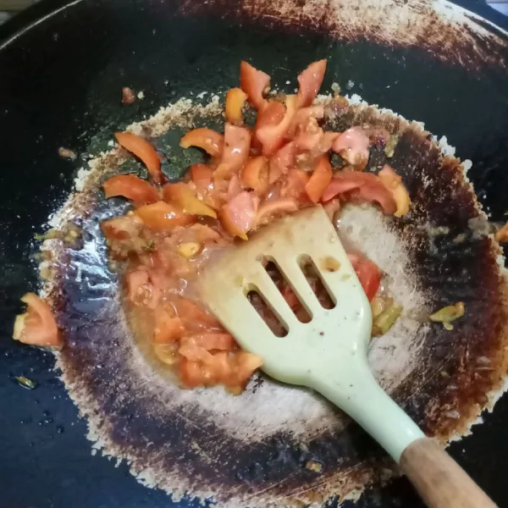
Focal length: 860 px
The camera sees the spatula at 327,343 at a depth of 498 millimetres.
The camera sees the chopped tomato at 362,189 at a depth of 548 millimetres.
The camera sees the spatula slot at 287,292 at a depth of 528 millimetres.
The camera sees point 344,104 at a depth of 558 millimetres.
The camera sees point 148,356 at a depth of 526 millimetres.
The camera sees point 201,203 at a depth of 530 millimetres.
